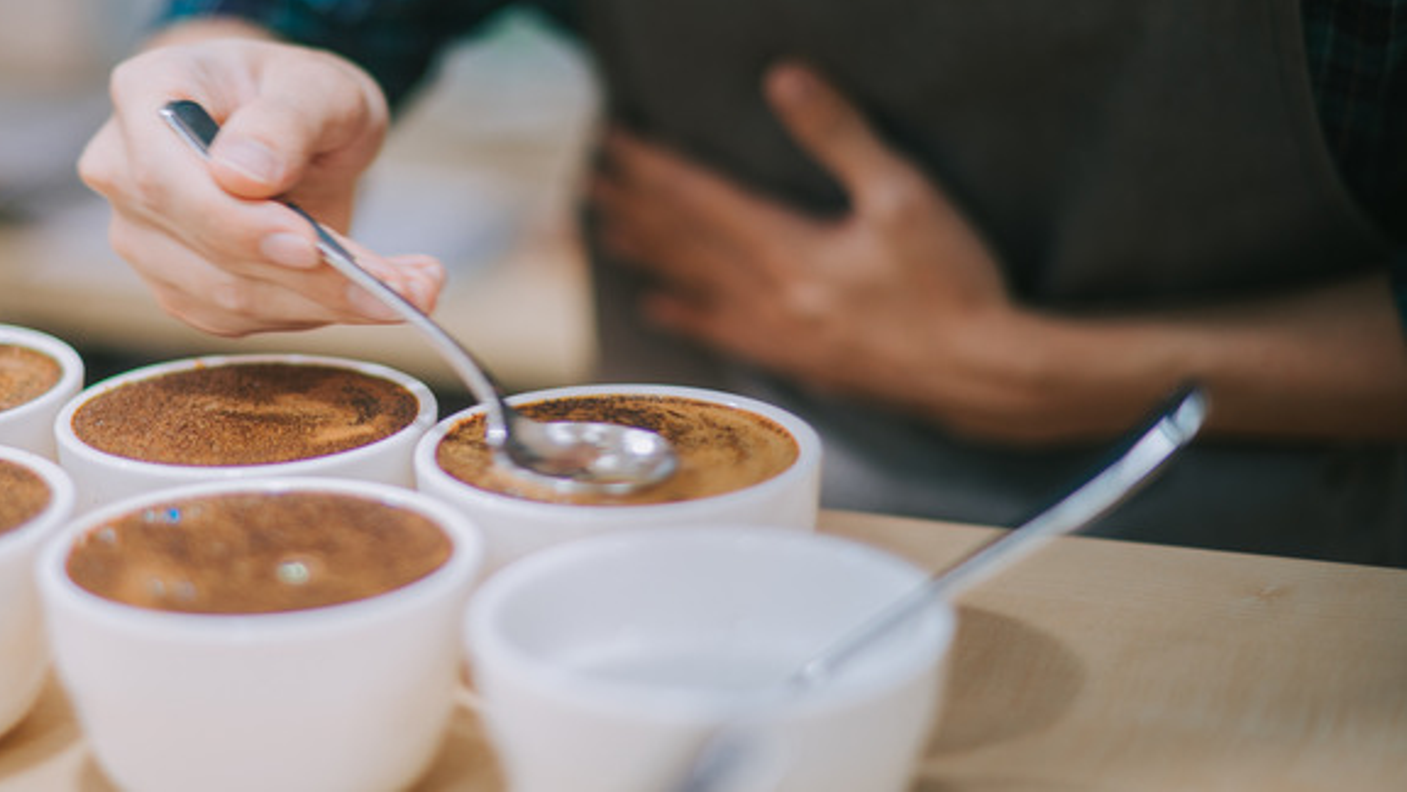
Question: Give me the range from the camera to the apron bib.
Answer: 794 mm

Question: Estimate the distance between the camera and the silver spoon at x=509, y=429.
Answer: 578 mm

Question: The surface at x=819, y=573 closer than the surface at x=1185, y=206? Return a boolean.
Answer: true

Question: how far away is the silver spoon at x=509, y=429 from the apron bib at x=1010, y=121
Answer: 297 mm

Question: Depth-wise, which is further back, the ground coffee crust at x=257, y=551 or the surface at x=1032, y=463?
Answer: the surface at x=1032, y=463

